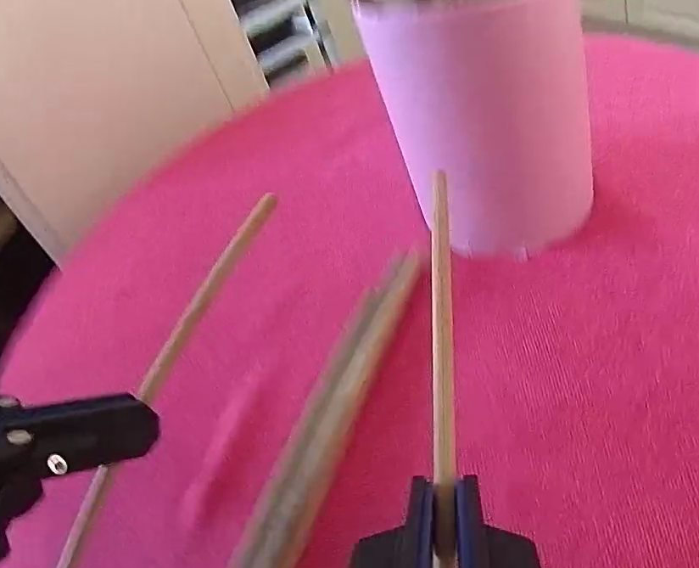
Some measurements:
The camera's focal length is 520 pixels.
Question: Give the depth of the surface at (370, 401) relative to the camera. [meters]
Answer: 0.182 meters

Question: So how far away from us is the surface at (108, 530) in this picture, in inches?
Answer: 7.2 inches

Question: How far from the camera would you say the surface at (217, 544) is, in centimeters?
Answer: 16.3 centimeters

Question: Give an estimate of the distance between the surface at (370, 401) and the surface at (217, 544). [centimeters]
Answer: 7.6 centimeters

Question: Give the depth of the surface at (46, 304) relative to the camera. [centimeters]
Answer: 33.1 centimeters

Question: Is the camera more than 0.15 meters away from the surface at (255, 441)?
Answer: yes

